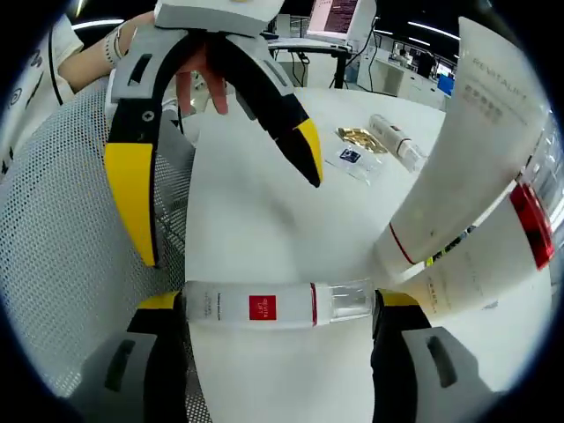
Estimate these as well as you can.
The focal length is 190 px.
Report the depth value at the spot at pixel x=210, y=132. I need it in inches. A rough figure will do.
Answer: The depth is 10 in.
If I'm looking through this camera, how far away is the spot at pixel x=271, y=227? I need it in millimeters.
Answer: That's 160 mm.
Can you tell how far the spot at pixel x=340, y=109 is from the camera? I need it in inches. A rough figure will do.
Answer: It's roughly 13 in from the lens.
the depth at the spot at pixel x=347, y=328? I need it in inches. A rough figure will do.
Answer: 4 in, roughly.
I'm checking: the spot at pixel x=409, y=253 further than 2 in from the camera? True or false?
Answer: True.
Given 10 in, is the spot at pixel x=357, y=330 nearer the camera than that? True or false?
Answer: True.
